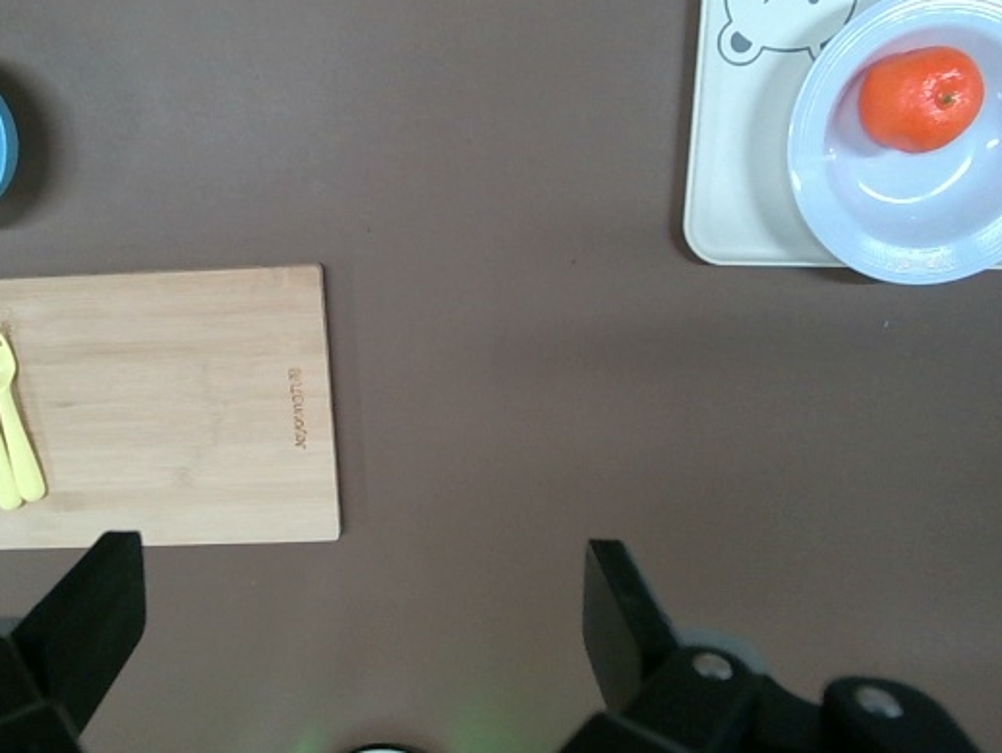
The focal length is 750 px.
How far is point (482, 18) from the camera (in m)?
0.57
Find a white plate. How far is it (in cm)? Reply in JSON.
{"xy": [743, 219], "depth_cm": 59.5}
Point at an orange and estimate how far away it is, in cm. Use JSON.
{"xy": [919, 99], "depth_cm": 52.5}
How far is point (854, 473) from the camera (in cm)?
63.7
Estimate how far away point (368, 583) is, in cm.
66.6
